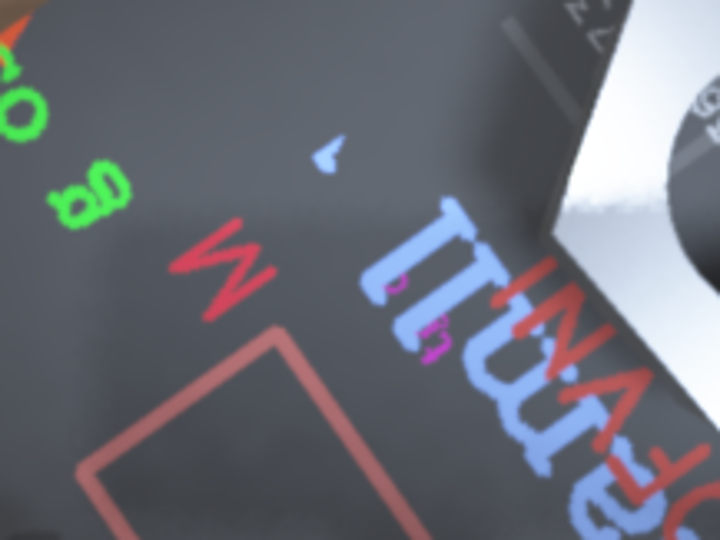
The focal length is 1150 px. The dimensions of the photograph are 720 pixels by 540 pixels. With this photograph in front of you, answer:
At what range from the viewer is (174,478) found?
12.0 centimetres

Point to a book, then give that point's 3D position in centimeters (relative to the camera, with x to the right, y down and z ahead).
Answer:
(472, 472), at (1.2, 2.0, 11.8)

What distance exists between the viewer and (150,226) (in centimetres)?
12.1

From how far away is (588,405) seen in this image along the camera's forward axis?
11.7 centimetres

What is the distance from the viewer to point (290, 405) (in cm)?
11.9

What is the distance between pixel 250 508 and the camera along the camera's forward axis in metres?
0.120
